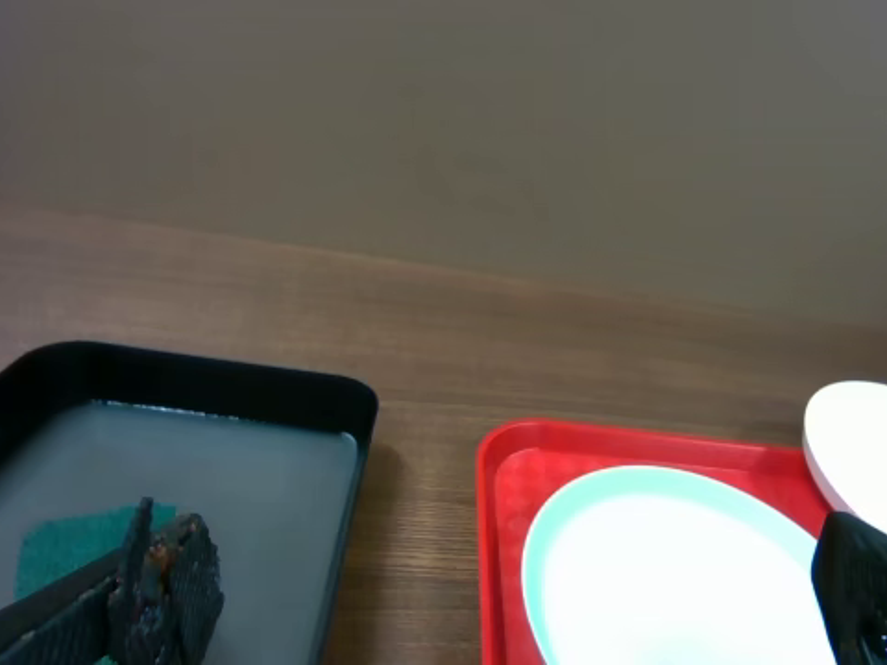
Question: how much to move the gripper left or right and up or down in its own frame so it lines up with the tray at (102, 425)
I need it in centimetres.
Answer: 22.8 cm to the left; 11.7 cm down

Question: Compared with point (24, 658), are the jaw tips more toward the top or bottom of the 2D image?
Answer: top

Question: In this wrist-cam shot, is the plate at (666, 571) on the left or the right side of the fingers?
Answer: right

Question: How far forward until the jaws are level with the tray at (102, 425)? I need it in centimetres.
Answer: 20.1 cm

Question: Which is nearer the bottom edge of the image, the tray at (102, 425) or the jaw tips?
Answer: the jaw tips

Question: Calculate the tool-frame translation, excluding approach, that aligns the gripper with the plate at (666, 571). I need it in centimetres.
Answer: 8.0 cm to the right; 18.4 cm down

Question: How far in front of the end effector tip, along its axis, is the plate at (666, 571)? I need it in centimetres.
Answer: 16.2 cm

